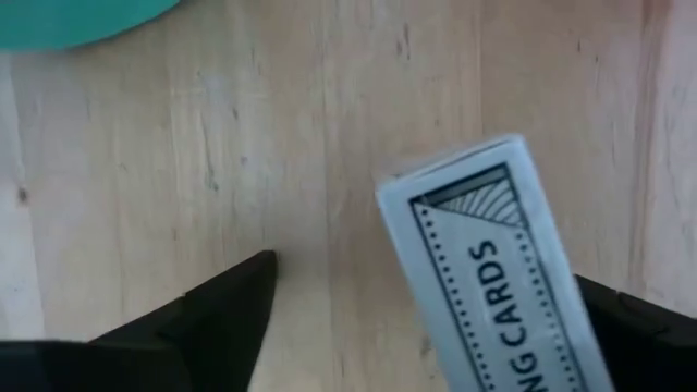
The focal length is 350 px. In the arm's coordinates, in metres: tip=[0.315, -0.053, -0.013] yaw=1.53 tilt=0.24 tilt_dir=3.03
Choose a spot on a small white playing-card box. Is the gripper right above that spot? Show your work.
Small white playing-card box: pixel (491, 271)
Spot straight below the gripper: (383, 261)
Error right in the image: about 0.011 m
Error up in the image: about 0.013 m (measured parallel to the ground, though from here the point appears below the landing spot)
Image right, in the arm's axes = (cos(yaw), sin(yaw)) = (cos(1.53), sin(1.53)) = (0.041, 0.999)
Image up, in the arm's axes = (-sin(yaw), cos(yaw)) = (-0.999, 0.041)
Move = error right * image right + error up * image up = 0.011 * (0.041, 0.999) + 0.013 * (-0.999, 0.041) = (-0.013, 0.012) m
Target = tip + move = (0.315, -0.053) + (-0.013, 0.012) = (0.302, -0.041) m
Length of the move = sqrt((-0.013)^2 + 0.012^2) = 0.018 m
Lined up (within 0.02 m)? 0.018 < 0.02, so yes
